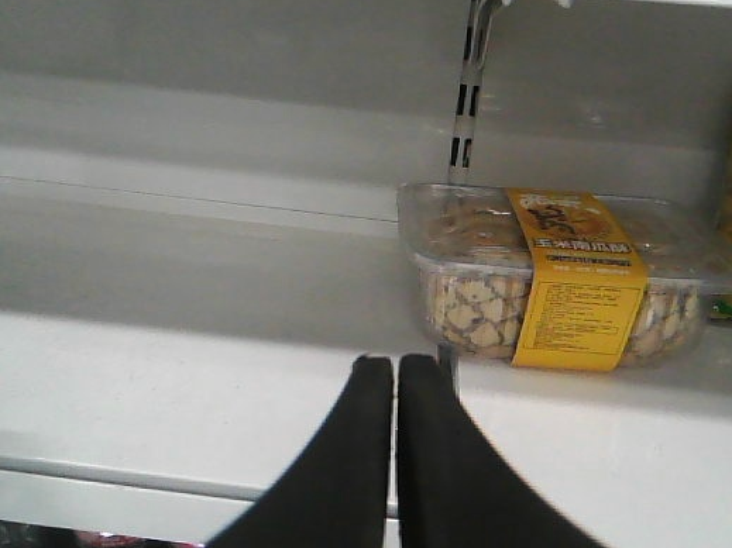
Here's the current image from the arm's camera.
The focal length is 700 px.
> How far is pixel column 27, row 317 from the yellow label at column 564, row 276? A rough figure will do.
0.38 metres.
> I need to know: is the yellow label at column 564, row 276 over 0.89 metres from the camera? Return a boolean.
False
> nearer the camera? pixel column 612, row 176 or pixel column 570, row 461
Pixel column 570, row 461.
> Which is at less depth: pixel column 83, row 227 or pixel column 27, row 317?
Pixel column 27, row 317.
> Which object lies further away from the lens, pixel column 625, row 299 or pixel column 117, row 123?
Pixel column 117, row 123.
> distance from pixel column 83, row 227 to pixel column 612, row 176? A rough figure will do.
0.50 metres.
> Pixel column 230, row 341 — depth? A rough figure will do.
0.51 metres.
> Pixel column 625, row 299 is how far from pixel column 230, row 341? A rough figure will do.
0.27 metres.
